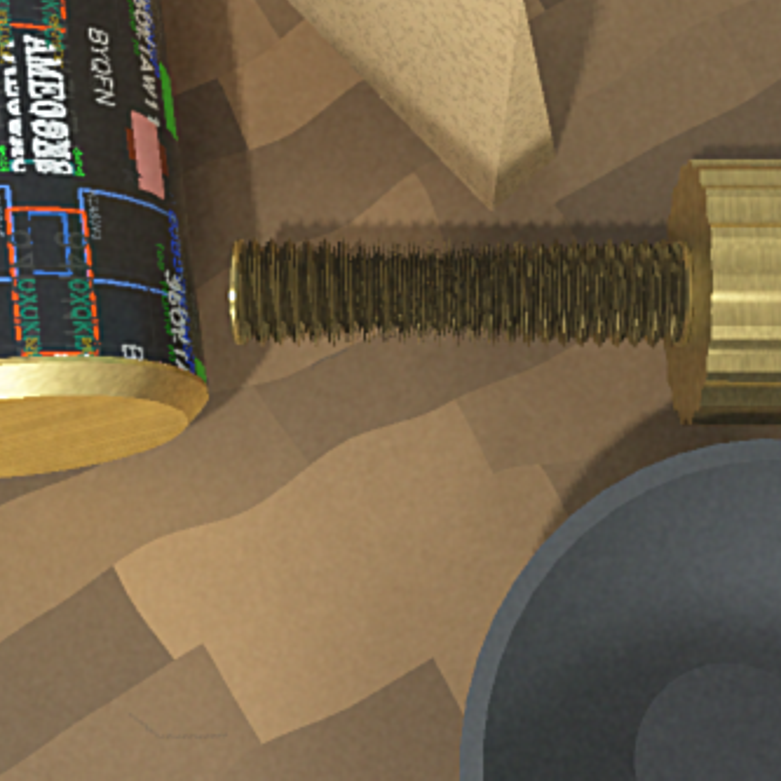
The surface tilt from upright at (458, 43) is 0°.
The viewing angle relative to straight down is 13°.
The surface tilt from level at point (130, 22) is 64°.
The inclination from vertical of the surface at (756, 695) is 90°.
